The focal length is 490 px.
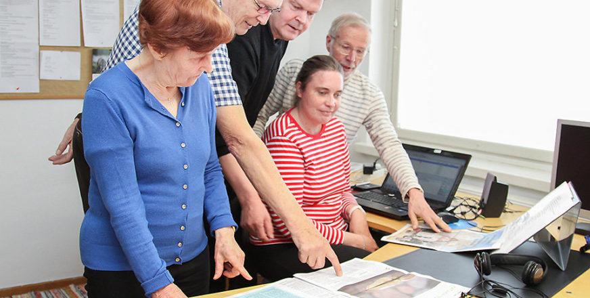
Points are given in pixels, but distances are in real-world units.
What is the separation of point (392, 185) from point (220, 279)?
0.92 metres

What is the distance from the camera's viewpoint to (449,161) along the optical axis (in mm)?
2189

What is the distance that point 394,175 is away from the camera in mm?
2127

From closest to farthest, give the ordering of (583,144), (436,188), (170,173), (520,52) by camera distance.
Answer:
(170,173) < (583,144) < (436,188) < (520,52)

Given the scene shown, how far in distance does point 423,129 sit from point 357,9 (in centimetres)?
90

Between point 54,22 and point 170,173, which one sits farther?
point 54,22

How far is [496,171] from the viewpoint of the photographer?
260 centimetres

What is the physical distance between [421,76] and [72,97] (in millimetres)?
2153

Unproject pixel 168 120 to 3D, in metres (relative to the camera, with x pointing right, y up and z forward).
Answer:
(-0.30, 0.07, 1.18)

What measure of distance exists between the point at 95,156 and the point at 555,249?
1330 millimetres

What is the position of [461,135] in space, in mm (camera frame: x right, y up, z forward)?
(995, 79, 2959)

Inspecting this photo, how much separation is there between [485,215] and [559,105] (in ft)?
2.79

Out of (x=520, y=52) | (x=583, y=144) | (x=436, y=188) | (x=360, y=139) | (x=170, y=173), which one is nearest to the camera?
(x=170, y=173)

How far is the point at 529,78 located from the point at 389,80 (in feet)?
3.16

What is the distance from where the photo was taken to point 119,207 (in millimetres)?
1081

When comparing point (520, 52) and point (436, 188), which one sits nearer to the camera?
point (436, 188)

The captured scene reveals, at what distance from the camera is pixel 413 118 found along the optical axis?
10.7 ft

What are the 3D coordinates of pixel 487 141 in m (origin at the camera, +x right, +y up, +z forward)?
(1.09, 0.04, 2.81)

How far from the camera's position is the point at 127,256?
110 centimetres

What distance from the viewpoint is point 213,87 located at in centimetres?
140

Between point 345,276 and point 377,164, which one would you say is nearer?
point 345,276

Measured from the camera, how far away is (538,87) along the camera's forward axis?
258 centimetres

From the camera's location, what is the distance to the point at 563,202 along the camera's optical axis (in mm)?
1453
